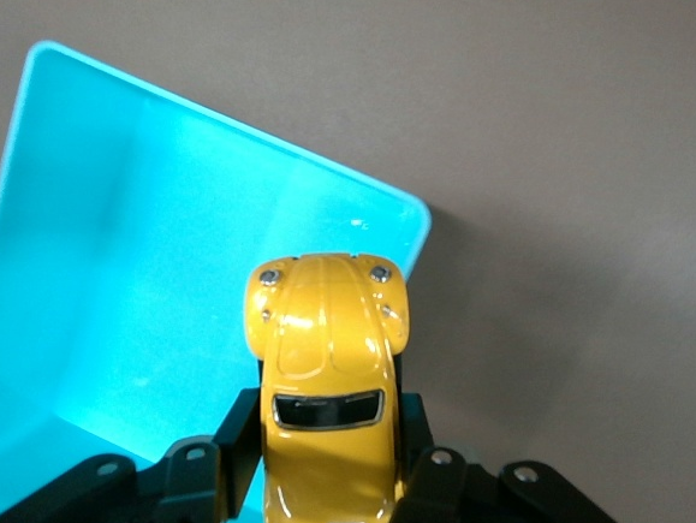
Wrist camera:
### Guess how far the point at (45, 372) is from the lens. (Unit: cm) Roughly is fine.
39 centimeters.

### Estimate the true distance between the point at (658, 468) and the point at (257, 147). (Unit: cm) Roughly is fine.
40 centimeters.

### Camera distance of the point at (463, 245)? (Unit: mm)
347 millimeters.

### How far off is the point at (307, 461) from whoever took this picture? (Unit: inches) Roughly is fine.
5 inches.

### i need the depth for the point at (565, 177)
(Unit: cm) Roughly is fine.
33 centimeters.

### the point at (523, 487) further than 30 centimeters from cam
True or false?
False.

